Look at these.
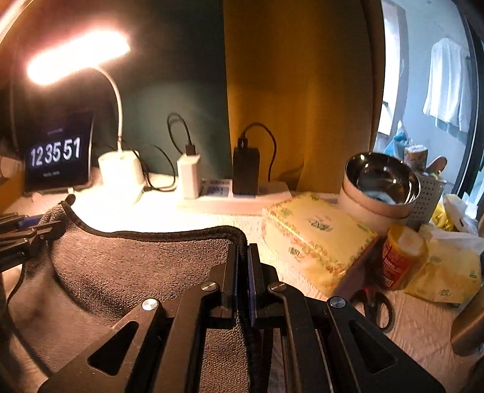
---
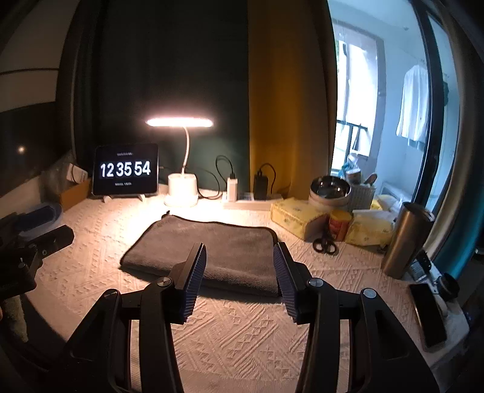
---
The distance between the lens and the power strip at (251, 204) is 0.54 m.
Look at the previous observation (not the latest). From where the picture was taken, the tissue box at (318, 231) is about 0.19 m away.
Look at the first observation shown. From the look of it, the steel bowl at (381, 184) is 0.22 m from the camera.
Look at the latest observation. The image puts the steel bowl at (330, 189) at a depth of 0.49 m.
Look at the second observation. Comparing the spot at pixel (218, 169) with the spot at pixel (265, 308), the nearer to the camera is the spot at pixel (265, 308).
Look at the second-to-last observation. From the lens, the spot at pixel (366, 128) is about 0.25 m away.
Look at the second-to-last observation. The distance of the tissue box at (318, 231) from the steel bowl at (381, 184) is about 0.13 m.
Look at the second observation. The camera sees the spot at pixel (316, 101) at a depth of 0.44 m.
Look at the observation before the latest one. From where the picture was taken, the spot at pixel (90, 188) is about 0.32 m away.
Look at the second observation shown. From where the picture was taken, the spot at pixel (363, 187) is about 0.46 m away.
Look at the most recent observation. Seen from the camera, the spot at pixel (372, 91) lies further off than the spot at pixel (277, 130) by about 1.00 m.
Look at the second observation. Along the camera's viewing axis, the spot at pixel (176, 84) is 0.47 m out.
